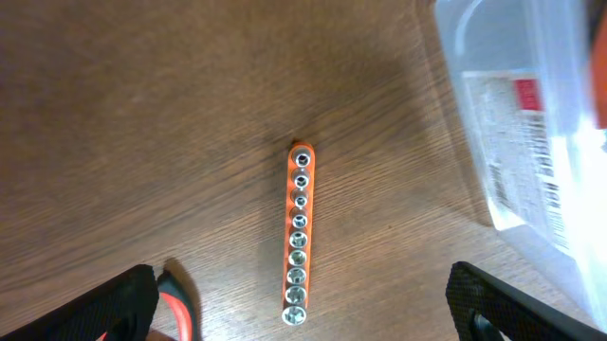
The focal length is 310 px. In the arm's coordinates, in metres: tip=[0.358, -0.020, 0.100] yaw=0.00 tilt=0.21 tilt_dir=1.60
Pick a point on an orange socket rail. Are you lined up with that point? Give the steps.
Orange socket rail: pixel (302, 157)
Going straight down, the gripper lands at: (304, 188)
Error right in the picture: about -0.002 m
Error up in the picture: about 0.019 m
Picture right, in the arm's axes = (cos(yaw), sin(yaw)) = (cos(0.00), sin(0.00)) = (1.000, 0.000)
Picture up, in the arm's axes = (-sin(yaw), cos(yaw)) = (0.000, 1.000)
Move = error right * picture right + error up * picture up = -0.002 * (1.000, 0.000) + 0.019 * (0.000, 1.000) = (-0.002, 0.019) m
Goal = tip + move = (0.358, -0.020) + (-0.002, 0.019) = (0.356, -0.001) m
Distance to move = sqrt((-0.002)^2 + 0.019^2) = 0.019 m
Lined up (within 0.02 m)? 0.019 < 0.02, so yes
